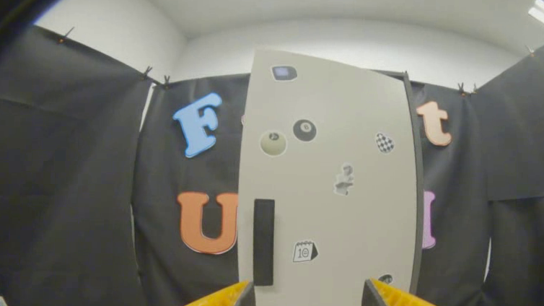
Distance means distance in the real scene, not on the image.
Q1. How far off is the spot at x=154, y=92 from the spot at x=110, y=224?
A1. Approximately 34.2 inches.

Q2. Work out how far the spot at x=154, y=92 is from the camera's viewpoint.
A2. 49.8 inches from the camera.

Q3. Estimate the distance from the camera to the spot at x=484, y=244.
A3. It's 29.4 inches away.

Q4. From the camera, how far is the spot at x=139, y=175?
A4. It's roughly 41.9 inches from the lens.

